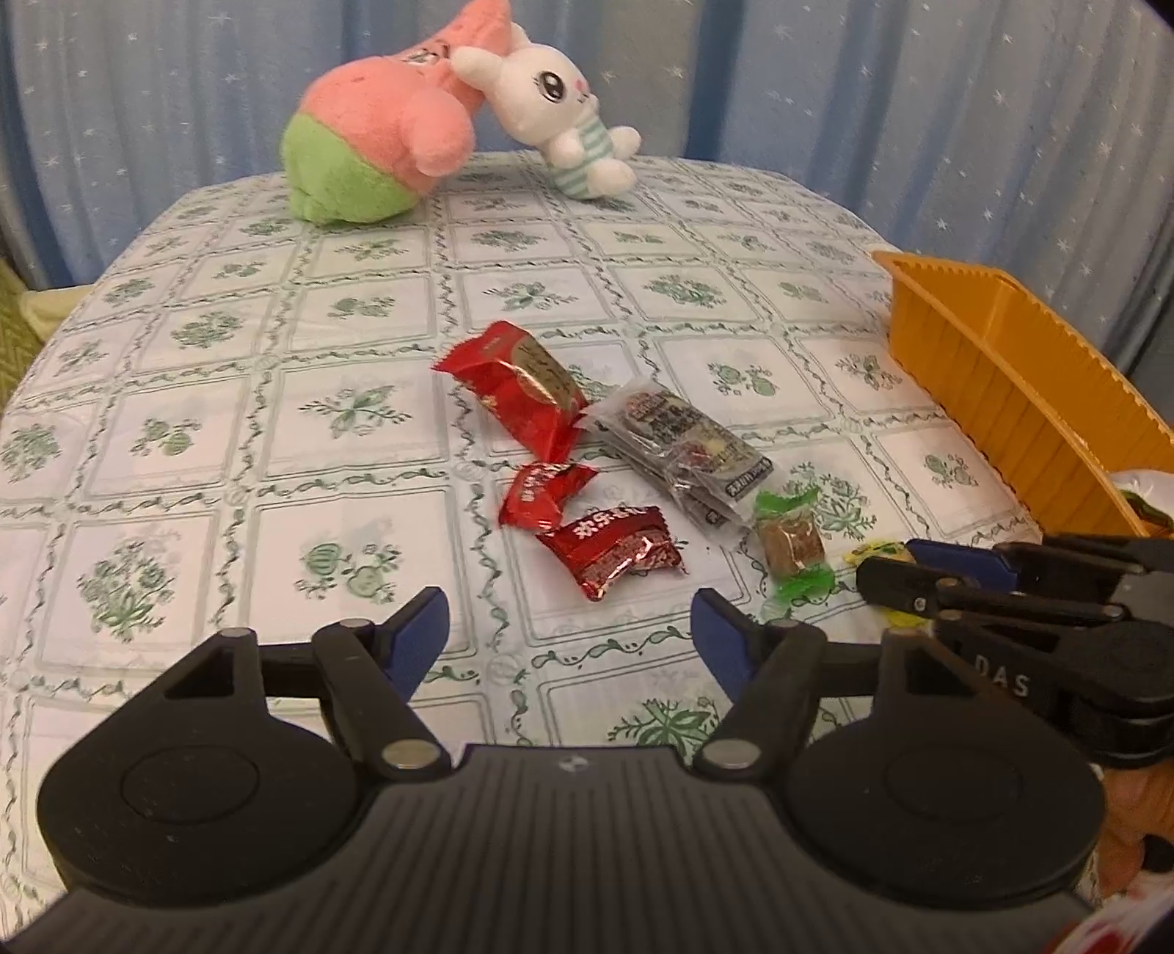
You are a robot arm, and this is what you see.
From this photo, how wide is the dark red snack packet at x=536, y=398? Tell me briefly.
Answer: My estimate is 3.4 centimeters.
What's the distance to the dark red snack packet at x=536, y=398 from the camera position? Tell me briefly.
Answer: It's roughly 21.7 centimeters from the lens.
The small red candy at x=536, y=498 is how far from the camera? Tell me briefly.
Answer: Approximately 19.6 centimeters.
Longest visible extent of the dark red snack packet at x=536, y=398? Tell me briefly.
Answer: It measures roughly 6.1 centimeters.
